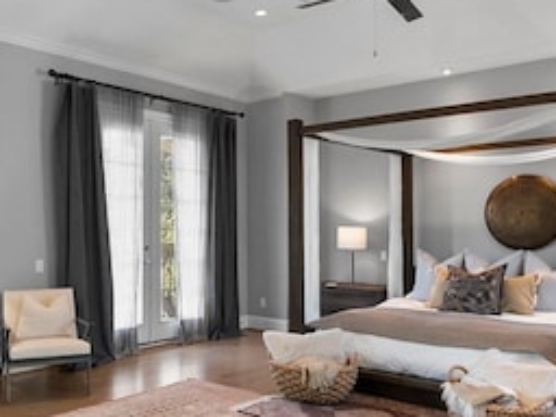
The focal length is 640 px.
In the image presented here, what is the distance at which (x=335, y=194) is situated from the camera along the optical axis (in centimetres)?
789

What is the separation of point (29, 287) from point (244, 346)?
2.42 meters

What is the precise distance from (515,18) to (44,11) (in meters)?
4.18

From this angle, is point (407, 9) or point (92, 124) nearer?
point (407, 9)

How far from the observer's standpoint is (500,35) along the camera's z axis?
6190 millimetres

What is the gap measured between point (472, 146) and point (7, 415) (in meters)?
4.80

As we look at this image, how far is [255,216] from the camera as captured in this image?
26.7 feet

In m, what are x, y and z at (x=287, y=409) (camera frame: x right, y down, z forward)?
(0.06, 1.40, 4.45)

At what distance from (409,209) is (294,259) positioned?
6.61 feet

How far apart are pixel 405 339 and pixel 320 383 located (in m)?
0.72

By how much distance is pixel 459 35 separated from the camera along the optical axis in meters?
6.33

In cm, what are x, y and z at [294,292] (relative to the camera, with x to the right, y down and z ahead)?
(13, 72, 545)

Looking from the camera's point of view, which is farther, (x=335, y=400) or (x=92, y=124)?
(x=92, y=124)

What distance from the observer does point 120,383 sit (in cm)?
528

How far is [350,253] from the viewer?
7764mm

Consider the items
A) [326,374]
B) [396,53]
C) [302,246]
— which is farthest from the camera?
[396,53]

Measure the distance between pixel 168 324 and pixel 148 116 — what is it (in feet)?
7.62

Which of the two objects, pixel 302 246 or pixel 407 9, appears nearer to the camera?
pixel 407 9

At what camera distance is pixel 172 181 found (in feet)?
23.5

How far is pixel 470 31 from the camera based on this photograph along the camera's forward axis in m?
6.25

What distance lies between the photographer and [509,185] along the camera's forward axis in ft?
21.7

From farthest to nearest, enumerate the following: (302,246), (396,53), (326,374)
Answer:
(396,53) > (302,246) > (326,374)

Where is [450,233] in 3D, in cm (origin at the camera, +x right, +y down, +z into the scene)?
(182, 28, 699)
